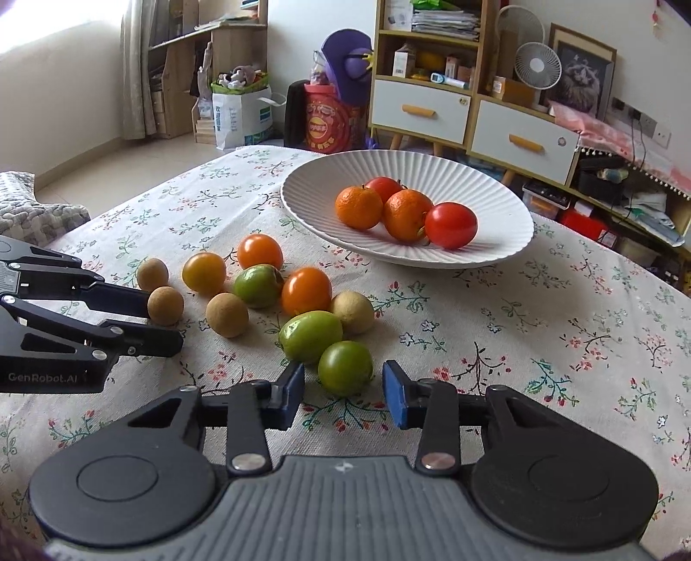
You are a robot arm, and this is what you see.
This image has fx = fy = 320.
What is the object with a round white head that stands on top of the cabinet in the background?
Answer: It is an electric fan.
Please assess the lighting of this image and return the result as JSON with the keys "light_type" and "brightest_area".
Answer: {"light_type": "daylight", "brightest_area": "upper left"}
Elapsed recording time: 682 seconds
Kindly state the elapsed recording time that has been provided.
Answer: The elapsed recording time is 682 seconds.
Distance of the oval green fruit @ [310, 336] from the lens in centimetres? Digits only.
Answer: 15.9
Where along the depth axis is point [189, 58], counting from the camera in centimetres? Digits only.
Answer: 150.3
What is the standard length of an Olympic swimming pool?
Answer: An Olympic swimming pool is 50 metres long.
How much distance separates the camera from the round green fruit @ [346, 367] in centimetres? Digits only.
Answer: 14.6
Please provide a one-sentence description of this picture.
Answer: Robotic grippers are positioned over a table with a floral cloth, on which small fruits and round brown items lie near a plate holding more fruit, with household furniture behind.
